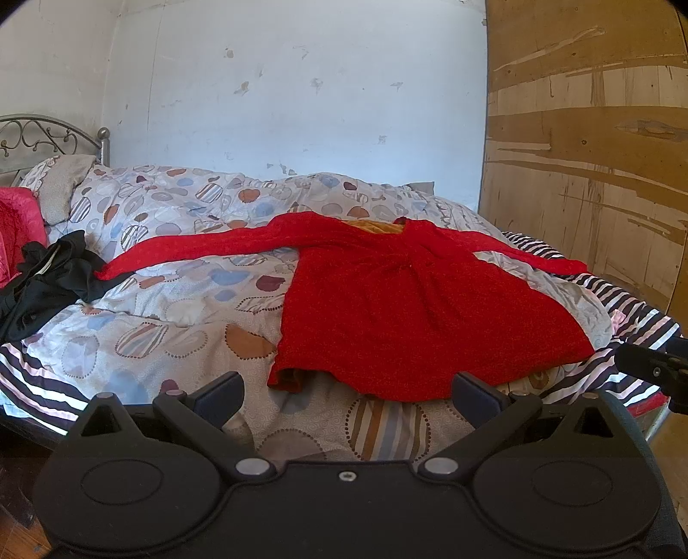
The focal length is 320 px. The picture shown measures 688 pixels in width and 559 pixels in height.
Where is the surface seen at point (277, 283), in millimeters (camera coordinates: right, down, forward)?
(-104, -20, 473)

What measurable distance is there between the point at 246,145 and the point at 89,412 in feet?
5.775

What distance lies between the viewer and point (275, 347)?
34.1 cm

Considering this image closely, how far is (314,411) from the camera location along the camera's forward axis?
287 millimetres

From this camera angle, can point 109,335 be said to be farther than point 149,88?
No

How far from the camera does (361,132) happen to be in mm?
1549

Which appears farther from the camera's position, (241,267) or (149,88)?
(149,88)

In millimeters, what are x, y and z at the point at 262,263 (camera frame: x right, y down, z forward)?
(-148, -58, 541)

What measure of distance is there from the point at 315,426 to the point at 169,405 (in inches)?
8.41

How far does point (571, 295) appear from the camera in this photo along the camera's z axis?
1.509ft

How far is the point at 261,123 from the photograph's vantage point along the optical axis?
149.3 cm

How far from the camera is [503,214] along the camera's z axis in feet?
4.769

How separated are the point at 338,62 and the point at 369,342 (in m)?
1.673

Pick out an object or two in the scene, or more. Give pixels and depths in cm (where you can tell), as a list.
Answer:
- wall (301,86): 142.7 cm
- red dress (409,310): 38.9 cm
- metal headboard (43,133)
- pillow (60,185)
- patterned duvet (172,301): 41.2 cm
- black garment (47,275)

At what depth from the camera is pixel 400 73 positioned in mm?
1420

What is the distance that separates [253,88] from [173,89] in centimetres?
49.0

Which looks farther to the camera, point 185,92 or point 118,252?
point 185,92

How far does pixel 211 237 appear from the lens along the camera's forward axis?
0.627 metres
